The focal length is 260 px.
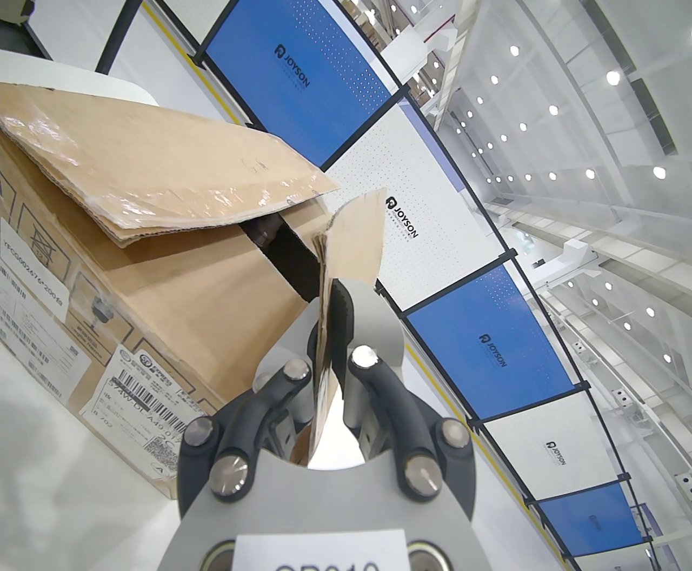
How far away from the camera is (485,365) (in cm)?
254.9

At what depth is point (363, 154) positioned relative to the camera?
86.33 inches

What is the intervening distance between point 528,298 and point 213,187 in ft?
8.912

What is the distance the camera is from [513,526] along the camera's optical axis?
2212mm

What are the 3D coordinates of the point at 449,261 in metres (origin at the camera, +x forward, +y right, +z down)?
(2.296, 0.998, -0.211)

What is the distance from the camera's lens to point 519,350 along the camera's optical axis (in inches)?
94.37

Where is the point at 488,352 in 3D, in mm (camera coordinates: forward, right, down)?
(2494, 1468, 637)

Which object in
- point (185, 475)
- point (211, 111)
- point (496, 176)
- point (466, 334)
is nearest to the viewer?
point (185, 475)

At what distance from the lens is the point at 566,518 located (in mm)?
2791

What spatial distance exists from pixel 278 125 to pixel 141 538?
2.662 meters

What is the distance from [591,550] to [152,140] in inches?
220.06

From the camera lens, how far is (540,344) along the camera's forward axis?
2.324m

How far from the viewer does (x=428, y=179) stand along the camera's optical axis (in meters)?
2.115

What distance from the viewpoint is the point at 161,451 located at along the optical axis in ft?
0.535

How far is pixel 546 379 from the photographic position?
2.419 meters

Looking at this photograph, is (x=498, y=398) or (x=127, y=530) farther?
(x=498, y=398)

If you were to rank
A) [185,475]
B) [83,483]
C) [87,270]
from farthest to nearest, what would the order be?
[83,483], [87,270], [185,475]

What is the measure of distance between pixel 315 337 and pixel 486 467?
317.1 centimetres

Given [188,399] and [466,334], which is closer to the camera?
[188,399]

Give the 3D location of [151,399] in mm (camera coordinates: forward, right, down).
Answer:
(137, -97, 59)

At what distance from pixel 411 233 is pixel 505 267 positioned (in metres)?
0.853

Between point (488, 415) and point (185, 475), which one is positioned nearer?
point (185, 475)

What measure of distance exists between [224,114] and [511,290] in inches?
109.95
